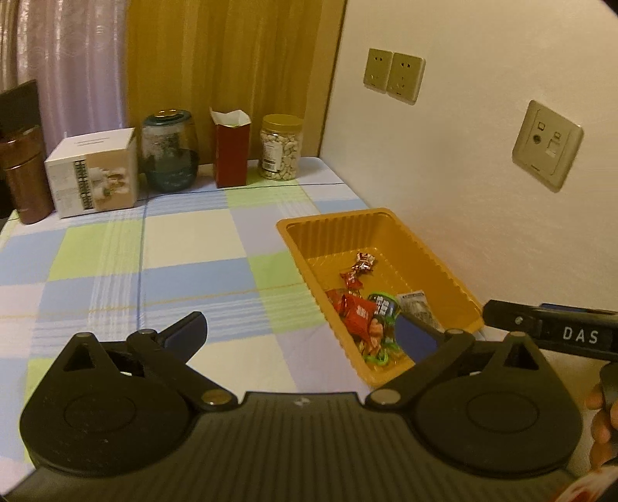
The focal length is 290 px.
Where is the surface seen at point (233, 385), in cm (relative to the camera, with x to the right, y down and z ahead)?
(-7.4, 15.7, 28.8)

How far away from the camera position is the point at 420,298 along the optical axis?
1.282 feet

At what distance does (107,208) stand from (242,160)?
0.990 feet

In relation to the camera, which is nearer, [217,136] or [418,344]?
[418,344]

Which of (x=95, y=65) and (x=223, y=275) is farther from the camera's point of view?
(x=95, y=65)

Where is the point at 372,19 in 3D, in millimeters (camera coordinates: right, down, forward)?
(157, -488, 474)

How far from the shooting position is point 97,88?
1.01 meters

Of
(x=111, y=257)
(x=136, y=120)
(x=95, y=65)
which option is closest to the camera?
(x=111, y=257)

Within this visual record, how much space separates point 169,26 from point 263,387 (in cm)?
68.3

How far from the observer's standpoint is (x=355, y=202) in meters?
0.63

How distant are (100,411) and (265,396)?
40 millimetres

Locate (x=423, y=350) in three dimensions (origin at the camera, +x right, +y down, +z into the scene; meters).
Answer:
(0.051, 0.044, 0.107)

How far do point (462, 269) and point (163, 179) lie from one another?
1.901ft

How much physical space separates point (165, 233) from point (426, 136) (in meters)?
0.48

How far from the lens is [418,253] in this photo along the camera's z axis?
0.43 meters

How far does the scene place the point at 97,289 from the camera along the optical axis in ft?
1.15

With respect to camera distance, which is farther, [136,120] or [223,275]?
[136,120]

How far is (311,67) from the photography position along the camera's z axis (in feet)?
2.04

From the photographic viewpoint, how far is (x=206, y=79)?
1.815 feet

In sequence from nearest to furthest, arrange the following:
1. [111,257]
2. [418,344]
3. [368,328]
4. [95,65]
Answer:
[418,344] < [368,328] < [111,257] < [95,65]

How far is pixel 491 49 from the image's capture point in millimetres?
269

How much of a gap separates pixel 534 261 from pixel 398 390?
361 mm

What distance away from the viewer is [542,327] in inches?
4.93
